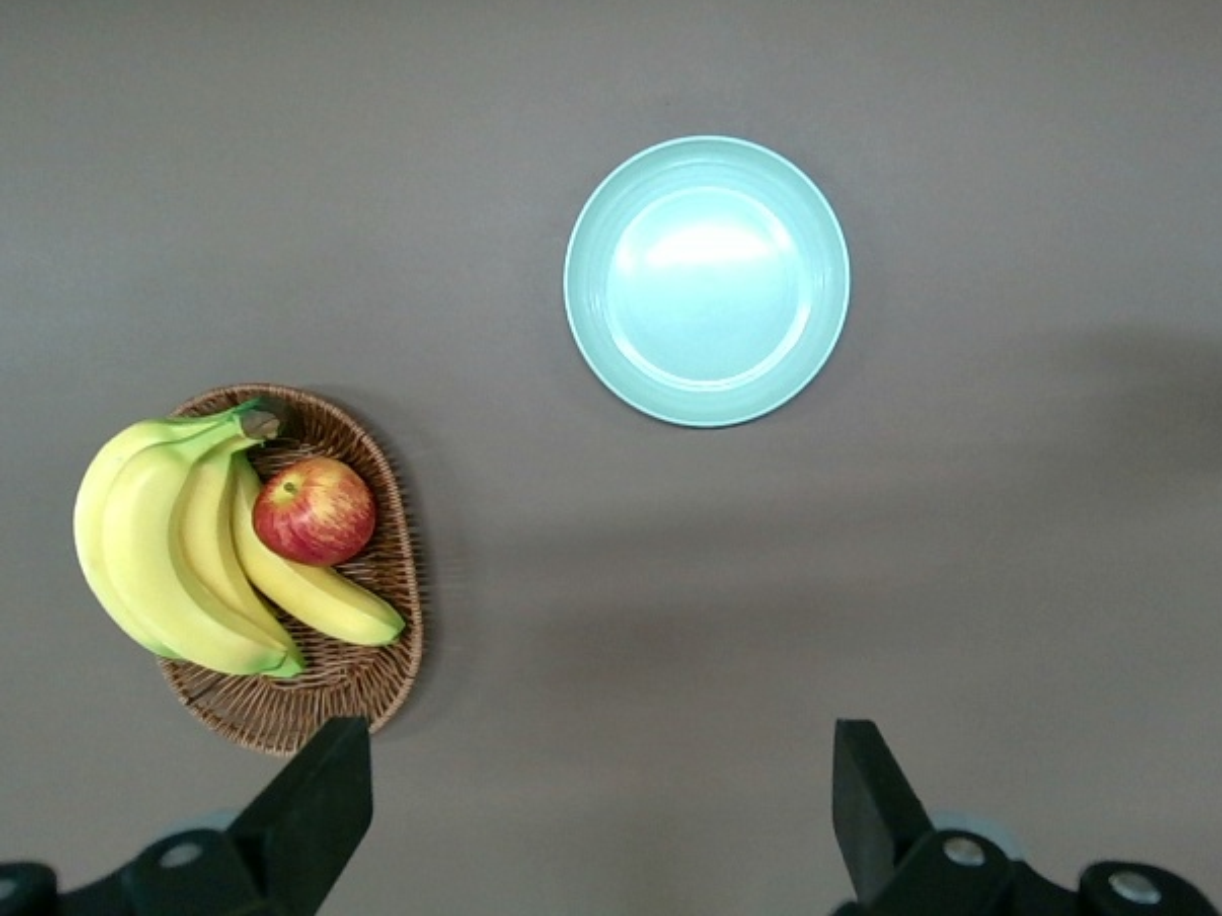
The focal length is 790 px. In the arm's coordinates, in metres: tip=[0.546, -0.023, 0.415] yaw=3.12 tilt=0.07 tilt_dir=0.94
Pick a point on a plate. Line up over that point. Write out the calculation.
Plate: pixel (710, 266)
Spot straight below the gripper: (663, 441)
Gap right in the picture ≈ 0.036 m
Gap up in the picture ≈ 0.125 m
Picture right, in the arm's axes = (cos(yaw), sin(yaw)) = (cos(3.12), sin(3.12)) = (-1.000, 0.022)
Picture up, in the arm's axes = (-sin(yaw), cos(yaw)) = (-0.022, -1.000)
Move = gap right · picture right + gap up · picture up = 0.036 · (-1.000, 0.022) + 0.125 · (-0.022, -1.000) = (-0.039, -0.124) m
Target = tip + move = (0.546, -0.023) + (-0.039, -0.124) = (0.507, -0.147) m
Distance to move = √((-0.039)² + (-0.124)²) = 0.130 m
Lined up before moving (within 0.02 m)? 0.130 ≥ 0.02, so no
